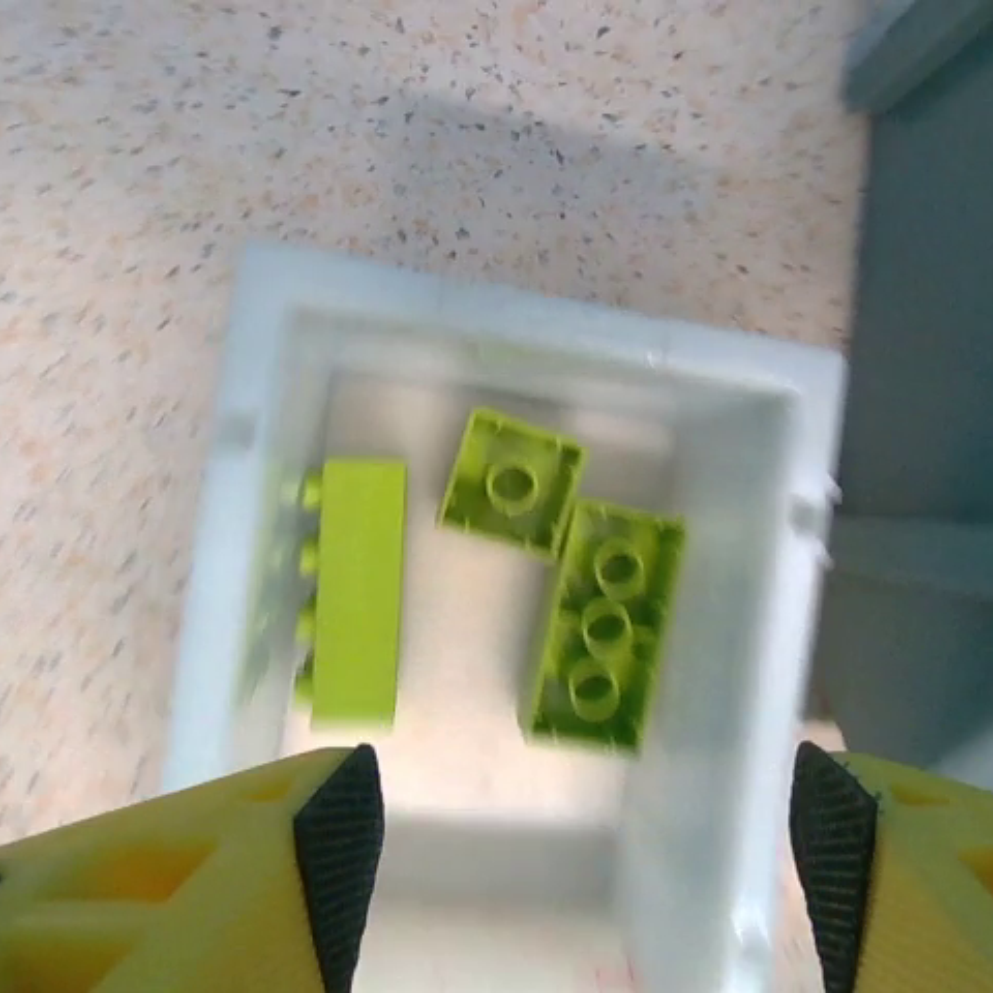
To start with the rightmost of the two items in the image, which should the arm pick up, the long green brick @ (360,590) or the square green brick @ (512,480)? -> the square green brick
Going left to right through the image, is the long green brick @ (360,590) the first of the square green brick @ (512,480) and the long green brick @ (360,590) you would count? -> yes
